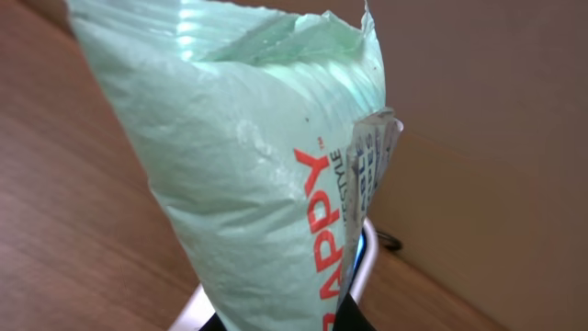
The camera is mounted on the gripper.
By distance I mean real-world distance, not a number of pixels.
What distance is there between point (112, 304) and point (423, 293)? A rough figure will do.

29 cm

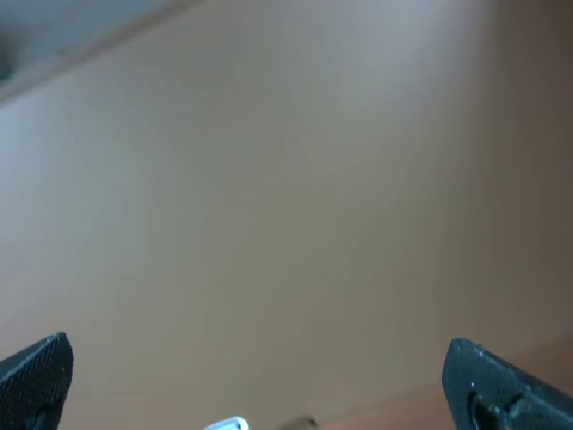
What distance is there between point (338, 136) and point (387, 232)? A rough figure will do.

17 cm

